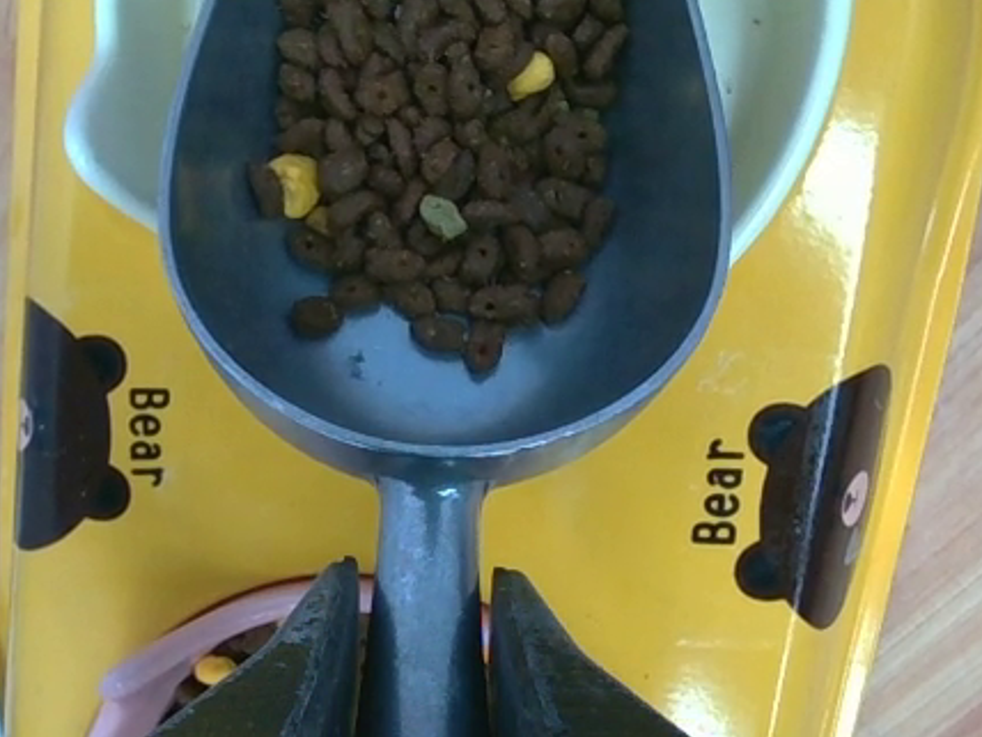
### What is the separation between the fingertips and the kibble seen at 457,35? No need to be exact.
10 centimetres.

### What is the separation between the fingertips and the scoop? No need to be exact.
3 centimetres.

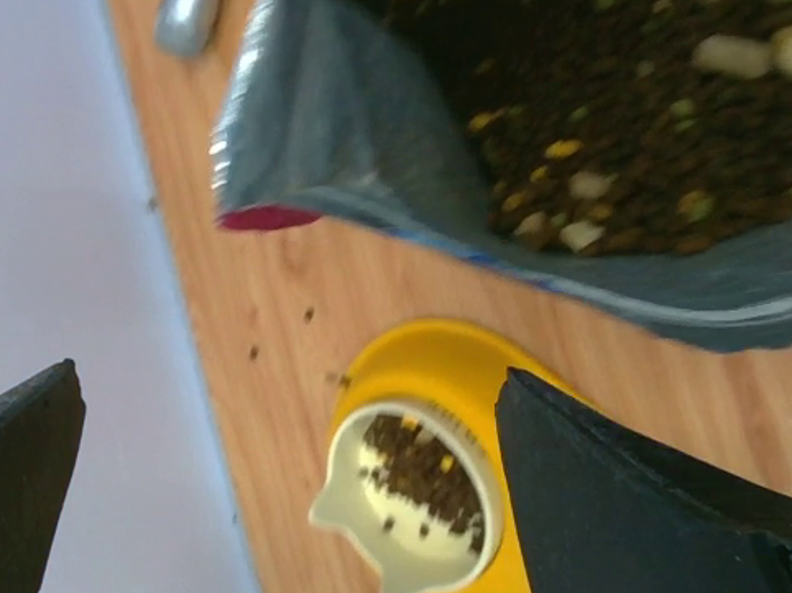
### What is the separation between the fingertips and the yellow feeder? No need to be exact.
32 centimetres.

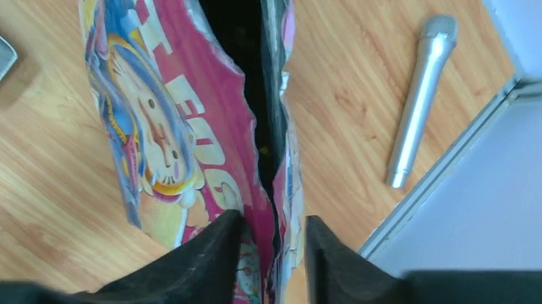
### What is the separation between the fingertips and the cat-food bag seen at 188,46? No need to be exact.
7 centimetres.

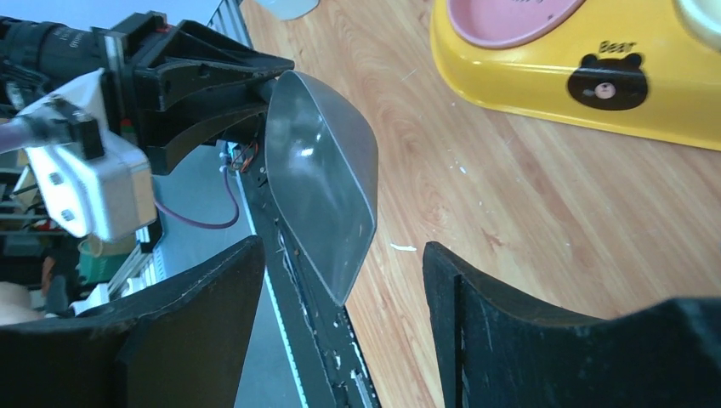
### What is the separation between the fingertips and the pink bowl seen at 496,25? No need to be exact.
29 centimetres.

